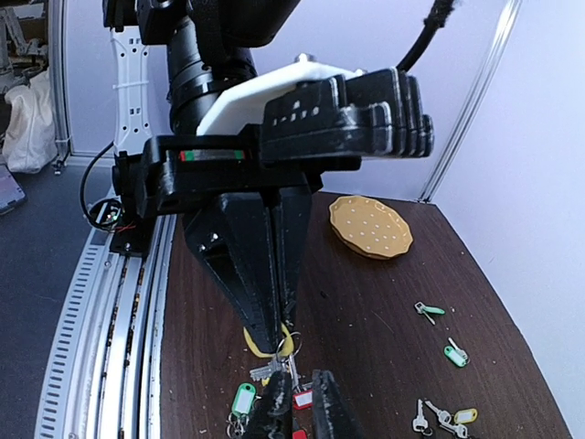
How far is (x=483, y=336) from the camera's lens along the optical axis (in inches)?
19.93

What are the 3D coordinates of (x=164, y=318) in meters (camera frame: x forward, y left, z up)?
(0.400, 0.189, -0.145)

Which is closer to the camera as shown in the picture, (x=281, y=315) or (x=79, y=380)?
(x=281, y=315)

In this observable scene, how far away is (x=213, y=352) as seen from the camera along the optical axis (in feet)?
1.257

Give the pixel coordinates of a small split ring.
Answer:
(288, 338)

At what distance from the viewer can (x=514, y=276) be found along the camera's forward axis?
58.1 cm

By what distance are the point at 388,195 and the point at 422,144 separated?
84.5cm

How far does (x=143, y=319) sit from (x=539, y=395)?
0.724 meters

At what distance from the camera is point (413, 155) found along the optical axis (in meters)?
0.080

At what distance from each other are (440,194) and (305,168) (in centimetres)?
81.3

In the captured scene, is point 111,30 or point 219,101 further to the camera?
point 111,30

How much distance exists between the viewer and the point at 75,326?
338 millimetres

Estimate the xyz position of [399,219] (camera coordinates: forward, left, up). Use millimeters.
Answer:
(704, -243, -5)

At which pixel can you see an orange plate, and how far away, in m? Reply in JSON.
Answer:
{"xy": [370, 224], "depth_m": 0.680}

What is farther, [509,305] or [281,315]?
[509,305]

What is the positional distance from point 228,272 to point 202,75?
0.108 m

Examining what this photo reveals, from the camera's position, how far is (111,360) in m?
0.326

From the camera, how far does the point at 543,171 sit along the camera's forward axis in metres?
0.526

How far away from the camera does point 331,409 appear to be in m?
0.068
